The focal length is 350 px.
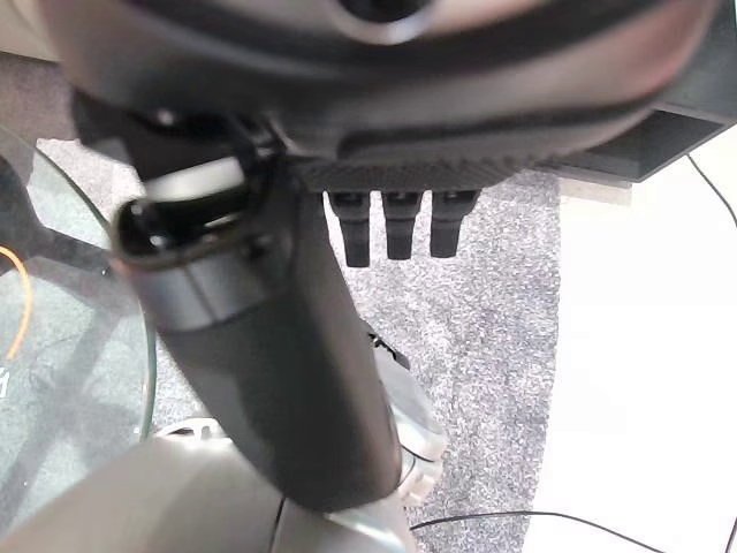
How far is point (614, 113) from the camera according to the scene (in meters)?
0.049

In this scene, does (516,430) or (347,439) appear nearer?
(347,439)

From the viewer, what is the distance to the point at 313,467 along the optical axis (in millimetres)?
74

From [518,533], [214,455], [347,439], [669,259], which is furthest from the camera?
[669,259]

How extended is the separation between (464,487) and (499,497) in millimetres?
54

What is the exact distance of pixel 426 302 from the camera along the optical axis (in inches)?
23.78

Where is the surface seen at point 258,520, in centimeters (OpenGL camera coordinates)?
(-2.7, -5.8, -8.6)

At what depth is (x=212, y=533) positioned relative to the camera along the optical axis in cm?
8.2

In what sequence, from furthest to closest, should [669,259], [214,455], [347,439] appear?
[669,259]
[214,455]
[347,439]

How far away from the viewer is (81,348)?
0.571 m

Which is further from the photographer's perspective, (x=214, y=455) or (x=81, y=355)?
(x=81, y=355)

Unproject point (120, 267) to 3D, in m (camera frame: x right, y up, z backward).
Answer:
(-0.035, 0.003, -0.050)

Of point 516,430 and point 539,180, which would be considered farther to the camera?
point 539,180

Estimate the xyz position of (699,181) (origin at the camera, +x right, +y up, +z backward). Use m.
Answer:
(0.623, 0.195, -0.644)

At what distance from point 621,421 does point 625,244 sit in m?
0.303

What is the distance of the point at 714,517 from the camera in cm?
52.6

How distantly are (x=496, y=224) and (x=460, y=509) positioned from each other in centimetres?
47.7

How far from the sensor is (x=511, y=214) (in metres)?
0.634

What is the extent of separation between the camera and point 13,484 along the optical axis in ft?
1.716

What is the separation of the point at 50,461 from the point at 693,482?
1.009 m

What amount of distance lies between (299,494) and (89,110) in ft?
0.274

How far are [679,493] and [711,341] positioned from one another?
10.05 inches

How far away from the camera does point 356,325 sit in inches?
3.05
